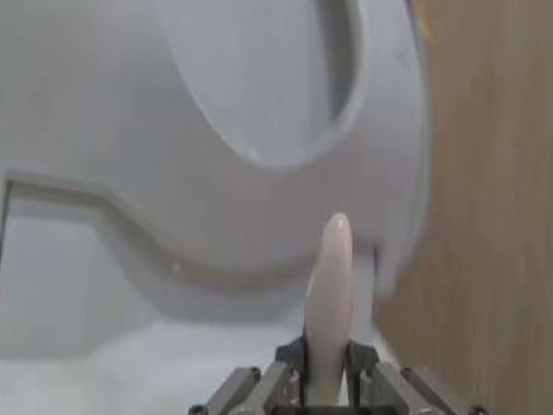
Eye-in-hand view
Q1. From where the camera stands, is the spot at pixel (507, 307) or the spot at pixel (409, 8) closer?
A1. spot at pixel (409, 8)

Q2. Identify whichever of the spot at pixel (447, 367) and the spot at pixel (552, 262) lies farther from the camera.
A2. spot at pixel (447, 367)

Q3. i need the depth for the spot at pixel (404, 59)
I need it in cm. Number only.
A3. 41.7

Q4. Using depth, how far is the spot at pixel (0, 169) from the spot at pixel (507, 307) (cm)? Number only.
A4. 64.3

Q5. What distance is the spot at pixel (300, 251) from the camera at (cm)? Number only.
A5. 37.1

